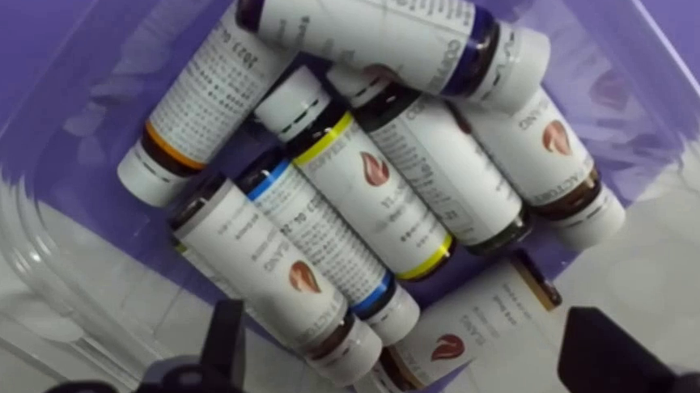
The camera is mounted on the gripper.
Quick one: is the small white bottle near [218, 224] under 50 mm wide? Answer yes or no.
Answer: Yes.
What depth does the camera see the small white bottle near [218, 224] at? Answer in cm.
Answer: 17.1 cm.
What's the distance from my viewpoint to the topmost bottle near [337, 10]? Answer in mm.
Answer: 142 mm.
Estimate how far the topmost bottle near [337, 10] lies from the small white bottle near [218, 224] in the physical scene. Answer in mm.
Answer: 66 mm.
